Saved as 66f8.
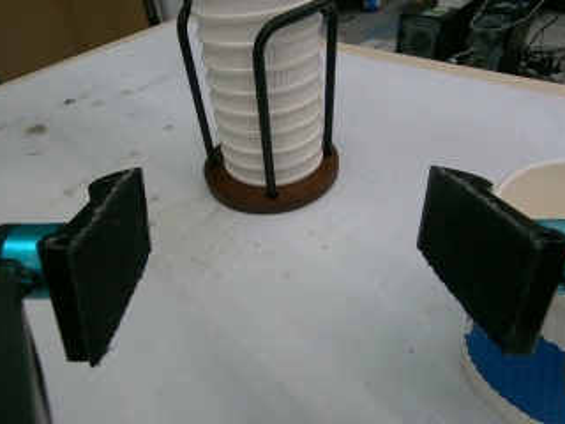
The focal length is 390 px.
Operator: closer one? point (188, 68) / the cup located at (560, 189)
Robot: the cup located at (560, 189)
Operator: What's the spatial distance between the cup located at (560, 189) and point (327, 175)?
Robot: around 0.151 meters
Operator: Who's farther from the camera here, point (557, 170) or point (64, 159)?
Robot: point (64, 159)
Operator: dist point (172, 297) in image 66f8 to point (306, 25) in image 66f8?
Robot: around 0.177 meters
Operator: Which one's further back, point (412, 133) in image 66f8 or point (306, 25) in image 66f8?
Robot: point (412, 133) in image 66f8
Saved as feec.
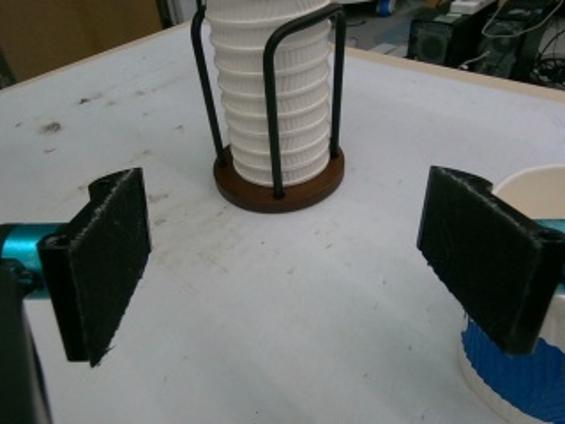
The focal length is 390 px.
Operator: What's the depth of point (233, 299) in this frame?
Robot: around 0.229 meters
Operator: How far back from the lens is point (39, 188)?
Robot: around 0.330 meters
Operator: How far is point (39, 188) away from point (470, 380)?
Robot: around 0.353 meters
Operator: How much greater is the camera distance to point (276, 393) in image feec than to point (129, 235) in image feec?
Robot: around 0.094 meters
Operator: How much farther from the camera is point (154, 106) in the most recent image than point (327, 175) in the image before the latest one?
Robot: 0.149 meters
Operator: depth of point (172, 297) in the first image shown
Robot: around 0.226 meters
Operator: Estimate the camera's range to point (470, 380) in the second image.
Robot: around 0.182 meters
